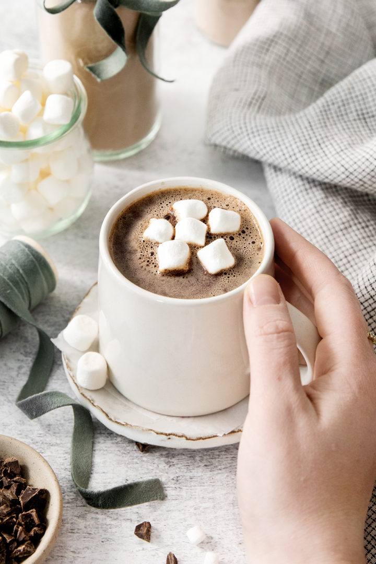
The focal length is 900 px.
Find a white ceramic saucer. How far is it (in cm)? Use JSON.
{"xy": [144, 418], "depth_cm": 43.2}
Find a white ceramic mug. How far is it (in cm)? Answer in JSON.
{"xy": [181, 329], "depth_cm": 39.2}
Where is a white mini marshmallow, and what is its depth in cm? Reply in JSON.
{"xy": [92, 371], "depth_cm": 43.5}
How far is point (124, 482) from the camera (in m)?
0.437
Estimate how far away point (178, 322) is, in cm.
39.0
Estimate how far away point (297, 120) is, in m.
0.559
